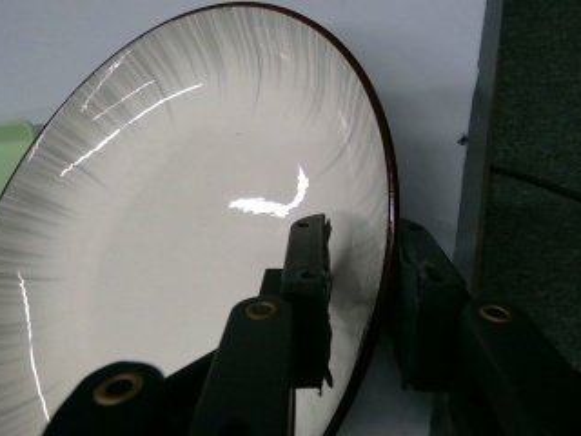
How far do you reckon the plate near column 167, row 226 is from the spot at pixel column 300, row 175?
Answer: 70 millimetres
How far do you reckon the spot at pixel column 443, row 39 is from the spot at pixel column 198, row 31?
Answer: 90 millimetres
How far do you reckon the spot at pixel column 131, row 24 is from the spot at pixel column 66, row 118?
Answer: 88 millimetres
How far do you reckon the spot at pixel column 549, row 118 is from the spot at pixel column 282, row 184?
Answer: 738 millimetres
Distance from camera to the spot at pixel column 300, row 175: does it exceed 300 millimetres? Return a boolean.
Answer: false
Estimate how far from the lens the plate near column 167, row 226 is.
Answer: 163 millimetres
